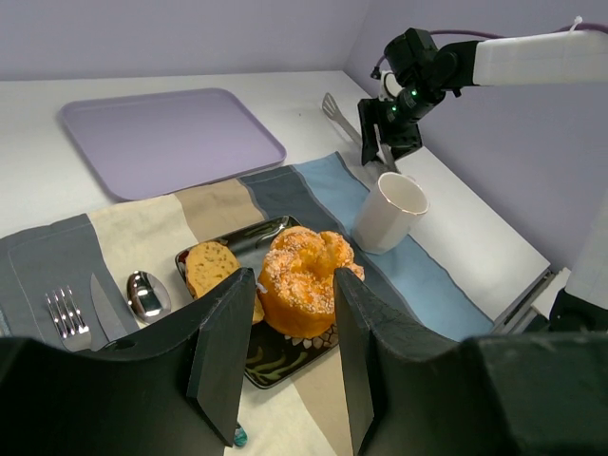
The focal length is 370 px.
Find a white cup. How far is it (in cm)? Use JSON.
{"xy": [381, 227], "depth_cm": 53.2}
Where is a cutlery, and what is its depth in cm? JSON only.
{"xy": [74, 334], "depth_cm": 35.9}
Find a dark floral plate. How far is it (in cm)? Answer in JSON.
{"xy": [277, 355], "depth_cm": 41.1}
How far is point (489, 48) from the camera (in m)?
0.476
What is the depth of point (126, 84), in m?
0.647
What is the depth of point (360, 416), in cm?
8.0
